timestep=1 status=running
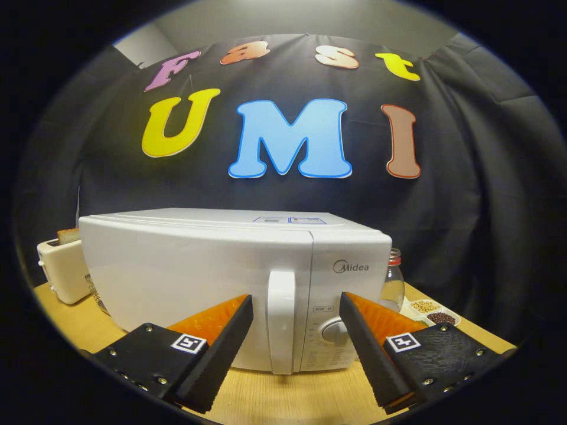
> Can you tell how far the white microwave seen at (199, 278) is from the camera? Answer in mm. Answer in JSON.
{"result_mm": 144}
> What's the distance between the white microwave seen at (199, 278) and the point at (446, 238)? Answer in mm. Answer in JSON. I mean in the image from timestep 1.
{"result_mm": 711}
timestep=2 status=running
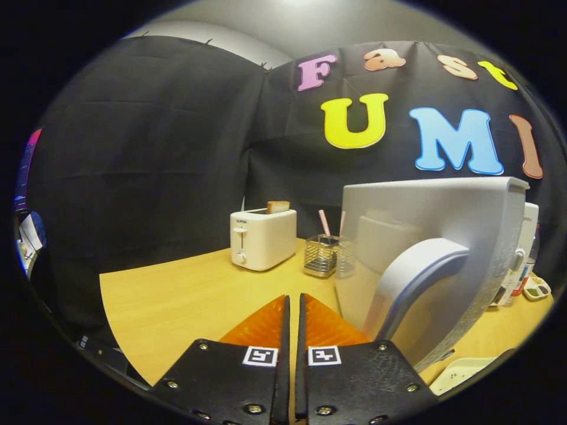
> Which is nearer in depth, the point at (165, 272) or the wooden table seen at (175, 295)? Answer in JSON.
{"result": "wooden table seen at (175, 295)"}
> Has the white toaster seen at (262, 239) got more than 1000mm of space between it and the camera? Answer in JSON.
{"result": false}
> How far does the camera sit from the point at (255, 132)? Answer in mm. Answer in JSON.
{"result_mm": 949}
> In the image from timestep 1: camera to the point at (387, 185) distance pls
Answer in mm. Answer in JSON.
{"result_mm": 501}
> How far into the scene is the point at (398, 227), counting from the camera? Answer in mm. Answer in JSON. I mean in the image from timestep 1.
{"result_mm": 509}
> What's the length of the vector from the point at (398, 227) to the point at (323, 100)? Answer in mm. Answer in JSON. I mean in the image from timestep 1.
{"result_mm": 506}
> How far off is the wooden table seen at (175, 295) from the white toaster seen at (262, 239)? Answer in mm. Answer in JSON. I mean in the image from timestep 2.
{"result_mm": 260}
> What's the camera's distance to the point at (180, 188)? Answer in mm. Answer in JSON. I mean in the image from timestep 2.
{"result_mm": 739}
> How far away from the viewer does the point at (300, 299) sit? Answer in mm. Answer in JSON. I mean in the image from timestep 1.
{"result_mm": 144}
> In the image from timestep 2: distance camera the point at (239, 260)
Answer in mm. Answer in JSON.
{"result_mm": 486}
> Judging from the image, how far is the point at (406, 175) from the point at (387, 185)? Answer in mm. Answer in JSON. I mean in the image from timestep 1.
{"result_mm": 83}
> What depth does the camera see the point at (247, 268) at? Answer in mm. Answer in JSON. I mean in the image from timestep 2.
{"result_mm": 489}
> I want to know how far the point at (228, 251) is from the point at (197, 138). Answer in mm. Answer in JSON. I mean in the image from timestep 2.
{"result_mm": 587}
